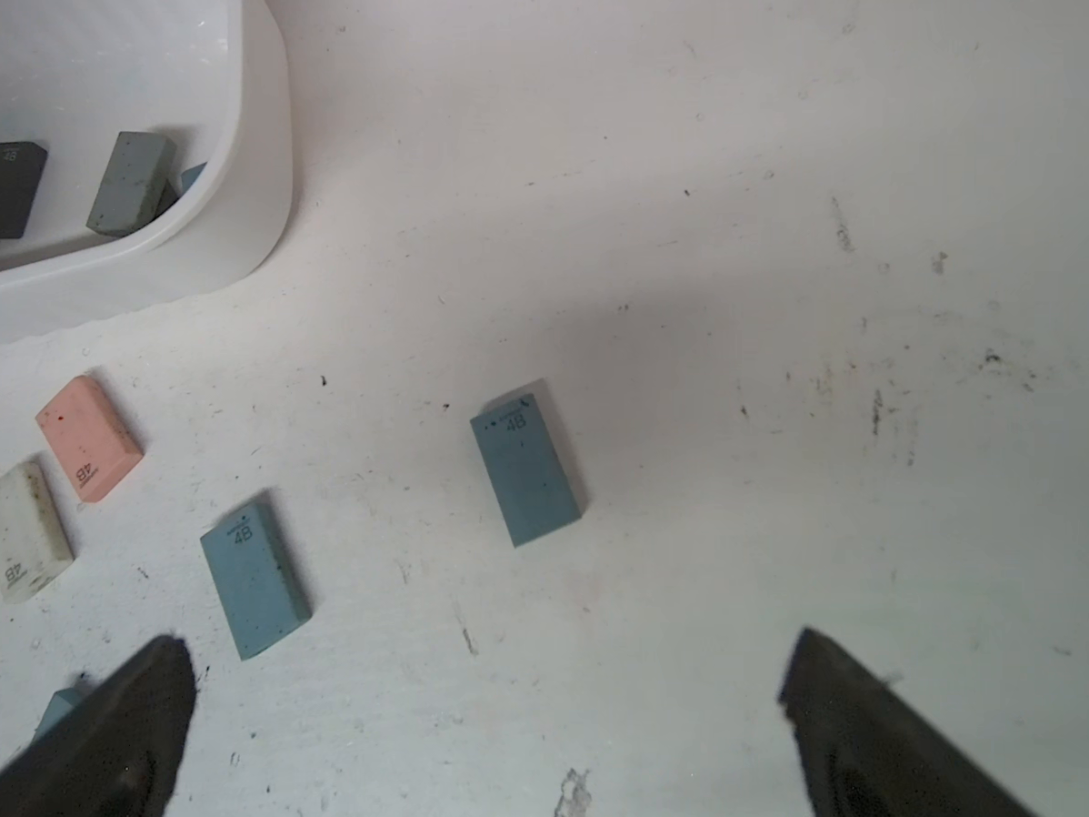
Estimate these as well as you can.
(1) Which has less clearance from the photo's bottom edge, the blue-grey rectangular rubber eraser at (526, 477) or the black eraser at (18, 158)? Return JSON.
Solution: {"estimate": "the blue-grey rectangular rubber eraser"}
(2) Pushing it toward the image centre, which direction does the white storage box at (78, 25) go: left or right? Return JSON.
Solution: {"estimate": "right"}
(3) If the arm must approach the blue-grey rectangular rubber eraser at (526, 477) from the side without crossing over the black eraser at (18, 158) in the image, should it come from the left or right? Return JSON.
Solution: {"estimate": "right"}
(4) To grab the black eraser at (18, 158) from the side while staying clear of the blue-grey rectangular rubber eraser at (526, 477), approach from its right or left side, camera's view? Return JSON.
Solution: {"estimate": "left"}
(5) If this picture were rotated 90 degrees counterclockwise, which of the black eraser at (18, 158) or the blue-grey rectangular rubber eraser at (526, 477) would be further left? Return JSON.
Solution: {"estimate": "the black eraser"}
(6) If you counted objects on each side of the photo's vertical midline, which side's count, left or right, would include the white storage box at (78, 25)? Return JSON.
Solution: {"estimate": "left"}
